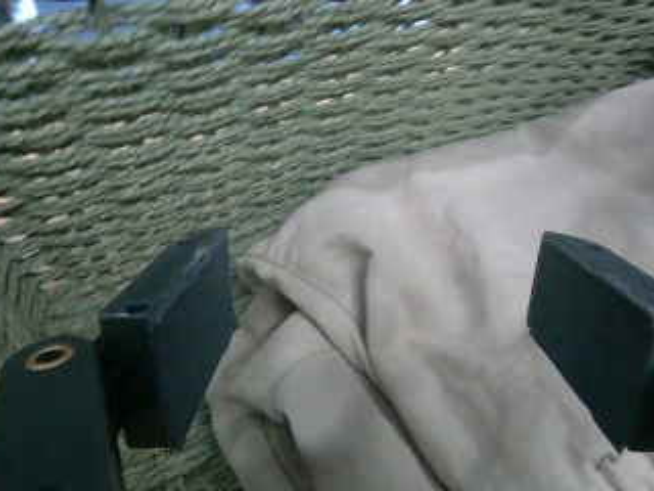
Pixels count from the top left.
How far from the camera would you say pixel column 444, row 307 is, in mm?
Relative to the camera, pixel column 444, row 307 sits at a depth of 154 millimeters.
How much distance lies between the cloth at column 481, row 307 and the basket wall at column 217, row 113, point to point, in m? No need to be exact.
A straight line from the cloth at column 481, row 307 to the basket wall at column 217, row 113 would be 0.11 meters long.
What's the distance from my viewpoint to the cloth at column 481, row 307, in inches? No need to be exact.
In this image, the depth of the cloth at column 481, row 307 is roughly 6 inches.
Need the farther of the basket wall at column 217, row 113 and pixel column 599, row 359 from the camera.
Between the basket wall at column 217, row 113 and pixel column 599, row 359, the one lying at greater depth is the basket wall at column 217, row 113.
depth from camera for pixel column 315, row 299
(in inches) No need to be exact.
Pixel column 315, row 299 appears at a camera distance of 6 inches.
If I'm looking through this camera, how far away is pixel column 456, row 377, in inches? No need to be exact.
From the lens, pixel column 456, row 377 is about 5 inches away.
